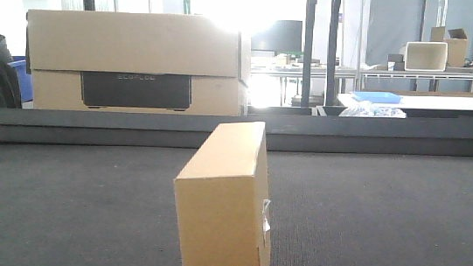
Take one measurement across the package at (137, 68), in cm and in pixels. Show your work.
True size ≈ 21.0 cm
Edges: (136, 111), (140, 13)
Size in the image = √((140 - 136)² + (111 - 13)²) = 98 px
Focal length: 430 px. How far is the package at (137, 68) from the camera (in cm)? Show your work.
Depth = focal length × true size / size in the image = 430 × 21.0 / 98 = 92.1 cm
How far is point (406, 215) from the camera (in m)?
0.632
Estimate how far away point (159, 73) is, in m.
0.960
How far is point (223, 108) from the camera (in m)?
0.980
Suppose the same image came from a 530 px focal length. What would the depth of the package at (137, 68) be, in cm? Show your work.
Depth = focal length × true size / size in the image = 530 × 21.0 / 98 = 113.6 cm
